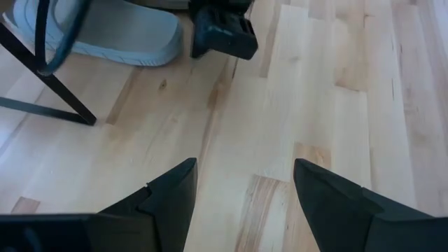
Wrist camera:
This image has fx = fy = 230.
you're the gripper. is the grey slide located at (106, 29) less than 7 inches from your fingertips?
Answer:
No
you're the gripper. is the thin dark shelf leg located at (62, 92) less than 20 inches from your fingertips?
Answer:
Yes
